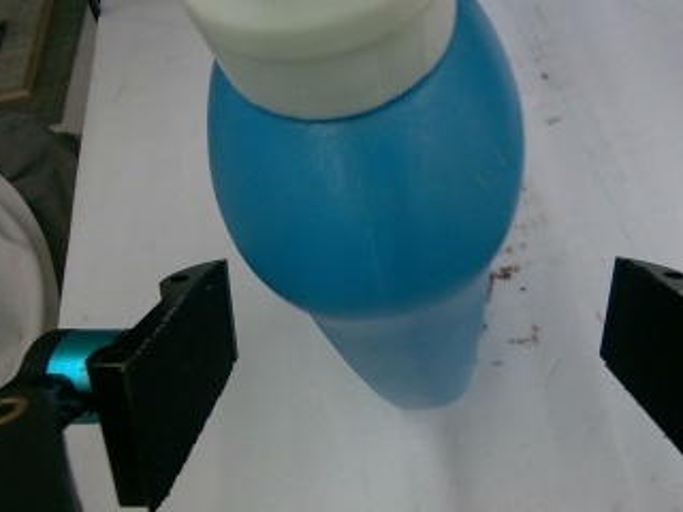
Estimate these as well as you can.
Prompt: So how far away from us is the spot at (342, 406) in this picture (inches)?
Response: 8.5 in

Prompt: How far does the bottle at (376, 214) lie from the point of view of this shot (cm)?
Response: 6.1 cm

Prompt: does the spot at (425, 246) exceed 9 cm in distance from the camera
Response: No

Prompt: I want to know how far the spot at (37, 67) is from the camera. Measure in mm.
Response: 1373 mm

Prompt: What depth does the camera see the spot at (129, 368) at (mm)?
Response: 64 mm

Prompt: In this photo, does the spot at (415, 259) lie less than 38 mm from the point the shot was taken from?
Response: No

